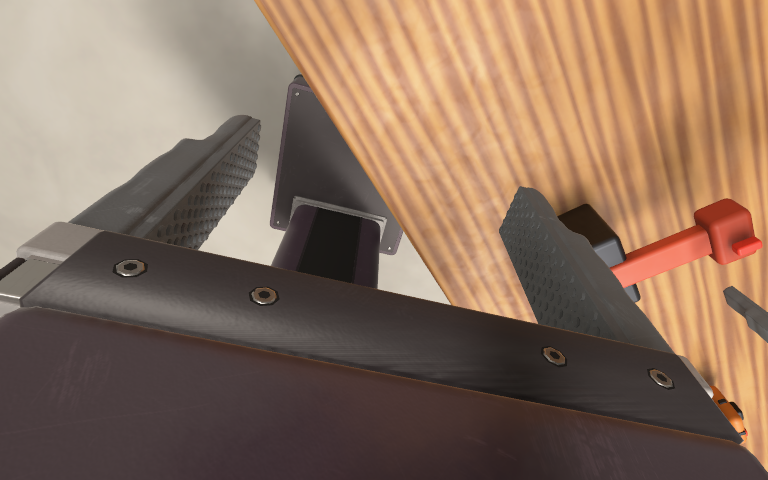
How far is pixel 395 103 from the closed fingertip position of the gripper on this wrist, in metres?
0.401

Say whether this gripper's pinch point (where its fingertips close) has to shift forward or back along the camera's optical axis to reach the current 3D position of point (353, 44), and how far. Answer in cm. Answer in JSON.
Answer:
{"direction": "forward", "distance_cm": 33.6}

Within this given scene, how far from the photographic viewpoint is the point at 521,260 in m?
0.165

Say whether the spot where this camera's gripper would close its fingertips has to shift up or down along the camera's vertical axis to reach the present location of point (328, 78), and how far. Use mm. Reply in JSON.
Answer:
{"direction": "up", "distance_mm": 179}

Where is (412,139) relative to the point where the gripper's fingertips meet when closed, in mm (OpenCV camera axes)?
(37, -110, 395)

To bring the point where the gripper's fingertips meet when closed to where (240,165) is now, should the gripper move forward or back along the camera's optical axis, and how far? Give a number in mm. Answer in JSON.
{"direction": "back", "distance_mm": 28}

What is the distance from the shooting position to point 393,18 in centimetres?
50.5

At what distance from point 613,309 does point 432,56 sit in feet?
1.571

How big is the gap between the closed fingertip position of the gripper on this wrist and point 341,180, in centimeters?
102.3

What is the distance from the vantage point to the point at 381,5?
0.498 meters

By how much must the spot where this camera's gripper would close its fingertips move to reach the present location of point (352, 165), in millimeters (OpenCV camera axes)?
(-88, -178, 984)

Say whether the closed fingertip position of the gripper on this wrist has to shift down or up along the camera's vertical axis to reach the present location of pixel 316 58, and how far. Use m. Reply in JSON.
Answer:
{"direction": "up", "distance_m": 0.199}

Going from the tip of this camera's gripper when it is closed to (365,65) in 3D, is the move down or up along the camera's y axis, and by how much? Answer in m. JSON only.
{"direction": "up", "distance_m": 0.191}

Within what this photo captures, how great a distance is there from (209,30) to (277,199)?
522 millimetres

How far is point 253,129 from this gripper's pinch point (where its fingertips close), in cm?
5.8

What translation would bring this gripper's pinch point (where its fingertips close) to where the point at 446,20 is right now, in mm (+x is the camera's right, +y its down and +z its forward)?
(72, -234, 321)

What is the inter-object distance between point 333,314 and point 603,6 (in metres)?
0.574

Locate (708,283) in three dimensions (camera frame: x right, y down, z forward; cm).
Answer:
(52.6, 7.0, 69.1)

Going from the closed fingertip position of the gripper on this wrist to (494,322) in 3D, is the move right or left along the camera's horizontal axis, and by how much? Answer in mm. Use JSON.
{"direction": "right", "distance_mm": 19}

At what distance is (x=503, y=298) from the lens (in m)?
0.715
